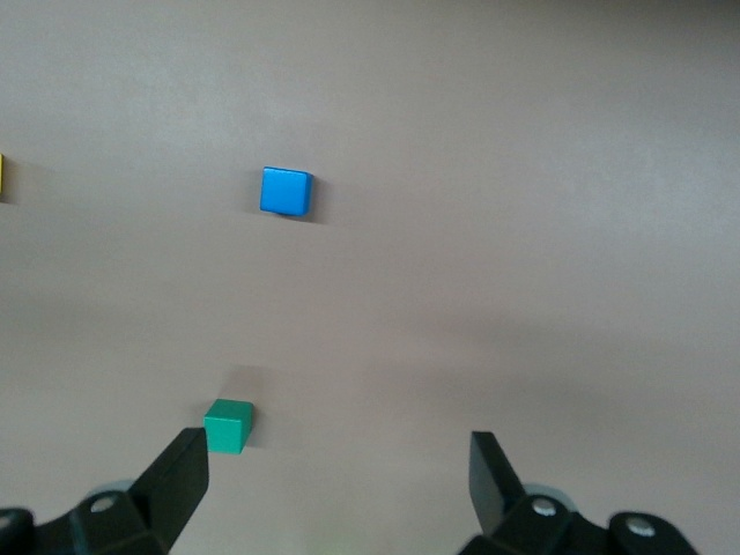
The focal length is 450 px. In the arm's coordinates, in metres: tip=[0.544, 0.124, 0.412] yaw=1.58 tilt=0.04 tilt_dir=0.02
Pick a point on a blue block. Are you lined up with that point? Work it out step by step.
Blue block: at (286, 187)
Where the gripper would land: (361, 274)
Gap right in the image ≈ -0.084 m
Gap up in the image ≈ 0.109 m
Image right, in the arm's axes = (cos(yaw), sin(yaw)) = (cos(1.58), sin(1.58)) = (-0.009, 1.000)
Image up, in the arm's axes = (-sin(yaw), cos(yaw)) = (-1.000, -0.009)
Move = gap right × image right + gap up × image up = -0.084 × (-0.009, 1.000) + 0.109 × (-1.000, -0.009) = (-0.108, -0.085) m
Target = tip + move = (0.544, 0.124) + (-0.108, -0.085) = (0.436, 0.039) m
Length of the move = √((-0.108)² + (-0.085)²) = 0.137 m
Lined up (within 0.02 m)? 0.137 ≥ 0.02, so no
